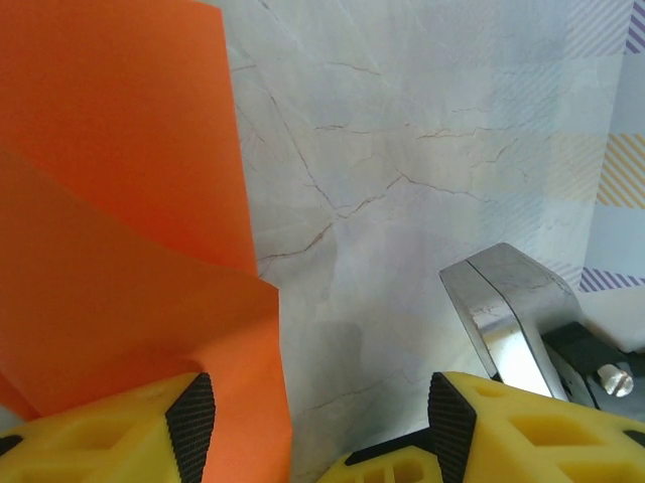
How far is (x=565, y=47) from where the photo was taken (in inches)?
9.96

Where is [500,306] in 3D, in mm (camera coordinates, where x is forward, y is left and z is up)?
(91, -42, -15)

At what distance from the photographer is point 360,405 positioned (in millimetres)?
154

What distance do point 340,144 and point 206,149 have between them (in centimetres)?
4.4

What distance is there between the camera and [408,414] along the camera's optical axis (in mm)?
189

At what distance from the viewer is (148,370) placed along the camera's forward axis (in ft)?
0.277

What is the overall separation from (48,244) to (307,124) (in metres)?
0.066

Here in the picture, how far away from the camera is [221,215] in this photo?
0.298ft

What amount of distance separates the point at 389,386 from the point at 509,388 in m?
0.098

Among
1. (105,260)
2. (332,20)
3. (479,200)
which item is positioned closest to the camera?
(105,260)

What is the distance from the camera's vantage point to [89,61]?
6.6 centimetres

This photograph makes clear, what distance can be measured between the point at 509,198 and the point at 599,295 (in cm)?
16.0

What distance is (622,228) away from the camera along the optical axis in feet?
1.572

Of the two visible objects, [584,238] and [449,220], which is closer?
[449,220]

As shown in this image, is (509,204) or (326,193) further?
(509,204)

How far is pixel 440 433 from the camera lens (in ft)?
0.281

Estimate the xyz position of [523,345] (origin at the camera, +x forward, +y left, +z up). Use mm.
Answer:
(87, -46, -23)

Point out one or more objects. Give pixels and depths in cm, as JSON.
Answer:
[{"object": "paper plane", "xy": [121, 201], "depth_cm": 7.4}]
